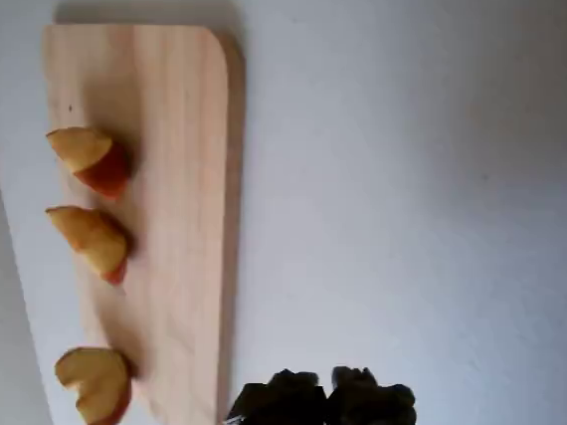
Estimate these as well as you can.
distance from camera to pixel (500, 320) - 3in
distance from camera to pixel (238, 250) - 5in
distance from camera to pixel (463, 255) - 3in
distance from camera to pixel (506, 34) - 3in
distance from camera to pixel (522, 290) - 3in
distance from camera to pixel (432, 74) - 3in
